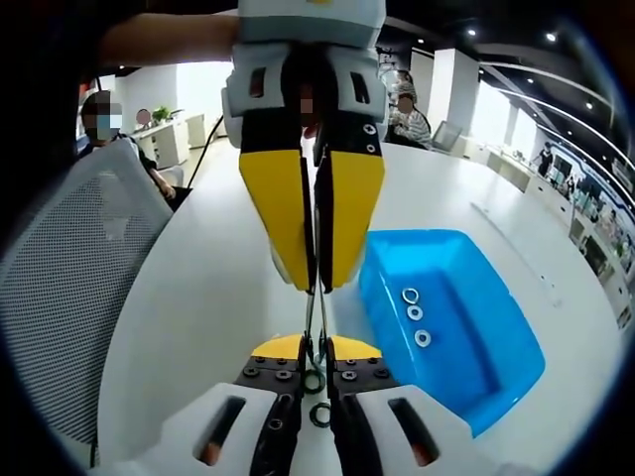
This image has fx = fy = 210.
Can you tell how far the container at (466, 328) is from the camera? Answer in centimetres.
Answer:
14.8 cm
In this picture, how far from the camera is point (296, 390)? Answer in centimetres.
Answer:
6.0 cm
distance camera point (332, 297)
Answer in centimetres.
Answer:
18.0 cm
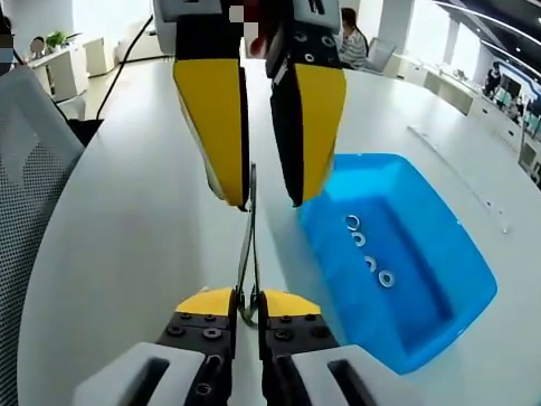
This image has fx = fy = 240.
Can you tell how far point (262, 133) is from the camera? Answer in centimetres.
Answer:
30.8 cm
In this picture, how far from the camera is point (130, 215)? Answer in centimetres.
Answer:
18.4 cm
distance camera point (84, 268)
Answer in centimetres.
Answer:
13.8 cm
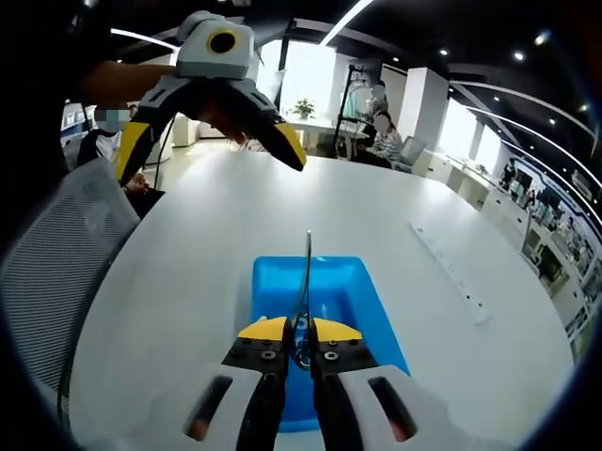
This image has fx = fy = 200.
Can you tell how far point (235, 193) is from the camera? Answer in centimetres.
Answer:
42.4 cm
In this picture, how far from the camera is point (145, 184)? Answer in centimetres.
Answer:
70.8 cm
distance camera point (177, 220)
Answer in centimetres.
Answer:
31.4 cm
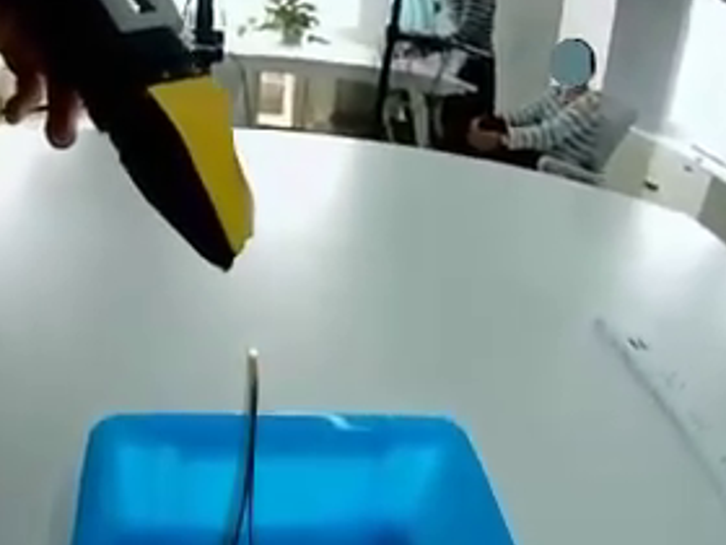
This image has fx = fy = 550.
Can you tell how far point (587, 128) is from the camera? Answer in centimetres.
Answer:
203.3 cm
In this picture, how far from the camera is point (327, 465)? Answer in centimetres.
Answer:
17.2 cm
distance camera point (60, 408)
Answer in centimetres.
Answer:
21.3 cm
